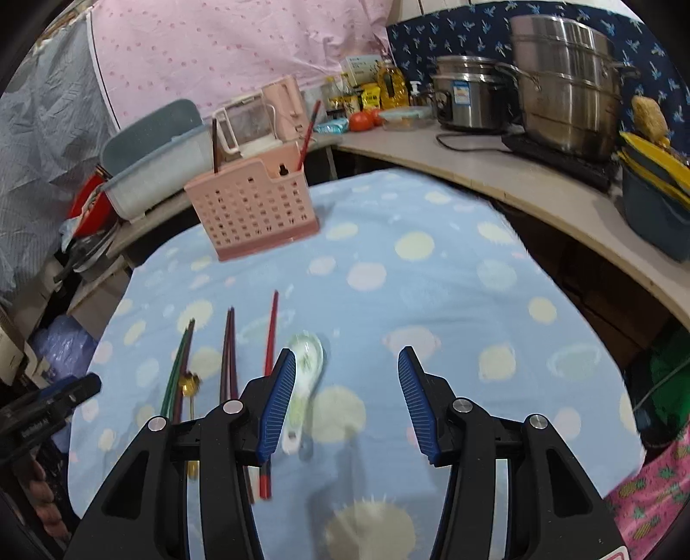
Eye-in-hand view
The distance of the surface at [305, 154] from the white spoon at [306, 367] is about 306 millimetres.
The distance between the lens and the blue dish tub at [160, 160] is 576 millimetres.
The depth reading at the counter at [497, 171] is 424 millimetres.
